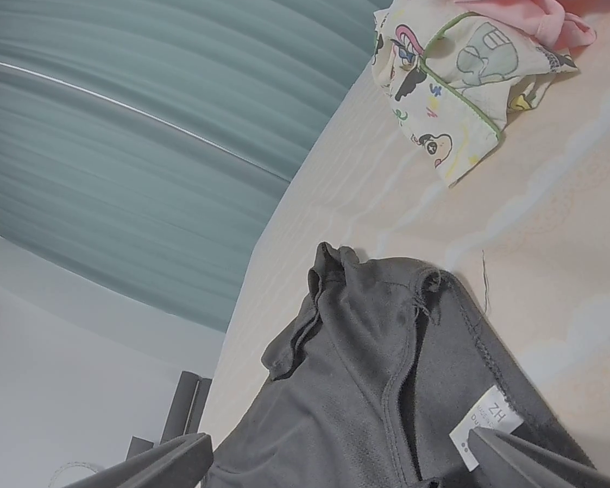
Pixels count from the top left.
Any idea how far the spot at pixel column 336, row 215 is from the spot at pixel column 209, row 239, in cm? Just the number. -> 169
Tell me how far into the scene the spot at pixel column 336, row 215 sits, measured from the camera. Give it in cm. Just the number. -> 39
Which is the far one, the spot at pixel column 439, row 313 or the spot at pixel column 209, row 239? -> spot at pixel column 209, row 239
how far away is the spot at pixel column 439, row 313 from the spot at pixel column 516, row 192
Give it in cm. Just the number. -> 8
